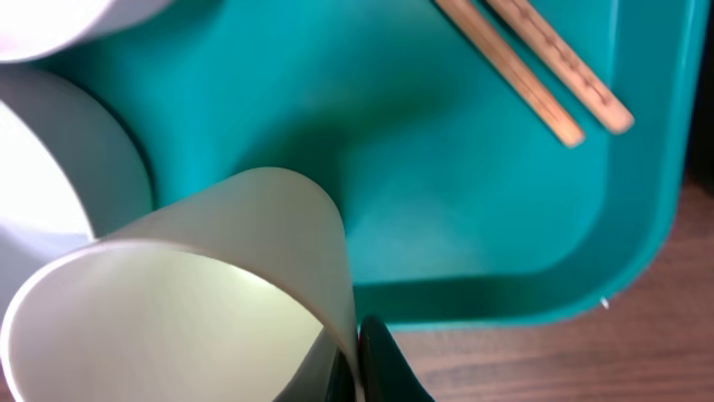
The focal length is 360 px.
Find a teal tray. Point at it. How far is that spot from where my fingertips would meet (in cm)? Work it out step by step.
Where the fingertips would meet: at (353, 332), depth ≈ 9.5 cm
Teal tray: at (507, 227), depth ≈ 14.3 cm
Ahead = object depth - fingertip depth = 14.3 - 9.5 = 4.8 cm
Right of the fingertips ≈ 6.1 cm
Down from the fingertips ≈ -2.4 cm
Total distance = √(ahead² + right² + down²) = √(4.8² + 6.1² + (-2.4)²) = 8.1 cm
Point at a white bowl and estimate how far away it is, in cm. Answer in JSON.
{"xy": [75, 190], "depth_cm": 11.3}
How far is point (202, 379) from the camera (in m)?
0.118
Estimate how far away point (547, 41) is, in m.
0.112
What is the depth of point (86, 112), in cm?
13.4
